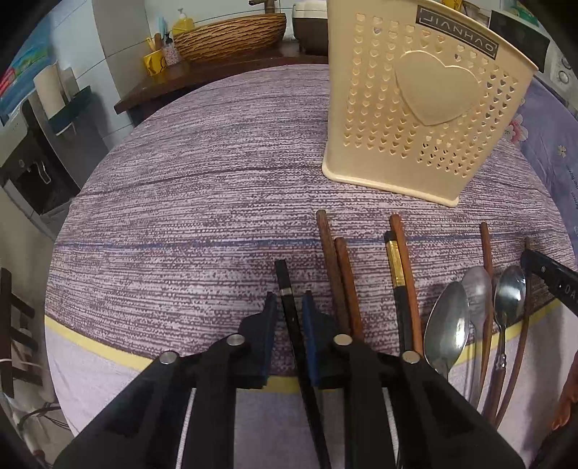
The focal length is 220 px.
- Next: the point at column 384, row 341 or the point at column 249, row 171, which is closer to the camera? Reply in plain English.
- From the camera's viewpoint, the closer of the point at column 384, row 341 and the point at column 249, row 171 is the point at column 384, row 341.
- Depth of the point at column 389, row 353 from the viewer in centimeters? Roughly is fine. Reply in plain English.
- From the lens, the point at column 389, row 353 is about 11 cm away.
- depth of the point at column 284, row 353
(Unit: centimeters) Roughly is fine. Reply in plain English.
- The distance between the camera and the point at column 284, row 353 comes out to 11 cm.
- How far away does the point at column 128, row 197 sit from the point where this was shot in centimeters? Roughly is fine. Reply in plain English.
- The point at column 128, row 197 has a depth from the camera of 18 cm.
